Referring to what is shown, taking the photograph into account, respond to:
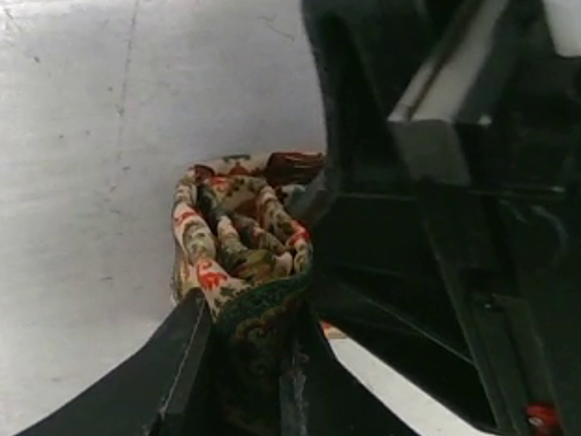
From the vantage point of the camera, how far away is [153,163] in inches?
7.52

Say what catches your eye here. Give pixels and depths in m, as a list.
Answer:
- small coil (237,235): 0.148 m

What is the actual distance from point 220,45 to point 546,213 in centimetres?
12.3

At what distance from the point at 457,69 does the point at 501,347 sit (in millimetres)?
53

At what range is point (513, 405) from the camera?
0.409 ft

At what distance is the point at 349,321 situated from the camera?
17.3cm

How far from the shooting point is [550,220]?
8.5 cm

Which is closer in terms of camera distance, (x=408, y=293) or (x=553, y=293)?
(x=553, y=293)

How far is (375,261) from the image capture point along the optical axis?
150mm

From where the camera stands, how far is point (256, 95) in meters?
0.195

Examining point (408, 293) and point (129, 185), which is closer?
point (408, 293)

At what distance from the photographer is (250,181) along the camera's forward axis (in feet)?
0.584

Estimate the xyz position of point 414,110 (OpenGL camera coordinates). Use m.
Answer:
(0.013, 0.012, -0.080)

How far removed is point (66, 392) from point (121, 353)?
1.8 centimetres

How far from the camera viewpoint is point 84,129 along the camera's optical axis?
184mm

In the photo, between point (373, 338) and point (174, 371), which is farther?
point (373, 338)

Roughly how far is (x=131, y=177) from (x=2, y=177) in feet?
0.104

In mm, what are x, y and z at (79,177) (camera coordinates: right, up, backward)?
(-54, 10, -187)
